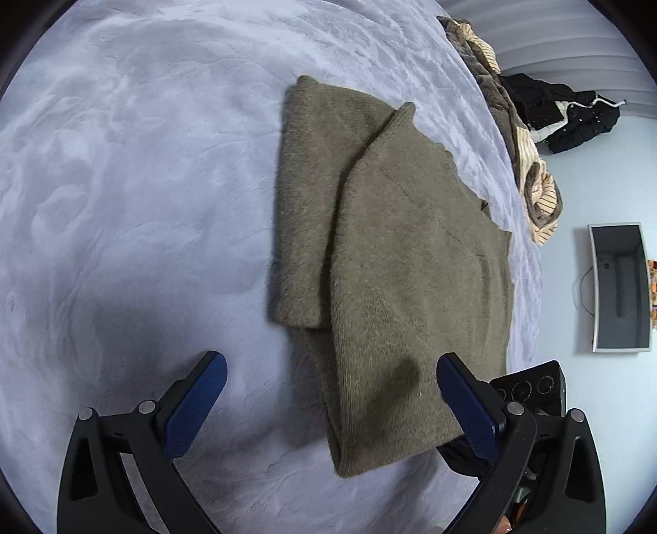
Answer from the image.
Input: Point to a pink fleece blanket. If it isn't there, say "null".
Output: null
Input: What's the z-distance of the surface at (x=538, y=281) from the camera? Give it in cm.
Output: Relative to the camera, the surface at (x=538, y=281) sits at a depth of 55.8 centimeters.
Input: The surface at (x=458, y=276) from the surface at (x=180, y=149), distance? Give it in cm.
Output: The surface at (x=458, y=276) and the surface at (x=180, y=149) are 24.7 centimeters apart.
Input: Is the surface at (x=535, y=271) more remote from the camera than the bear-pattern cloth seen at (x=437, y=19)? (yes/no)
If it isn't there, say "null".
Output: null
Input: Give the pixel coordinates of the lavender bedspread. If it isn't there, say "null".
Output: (x=144, y=185)
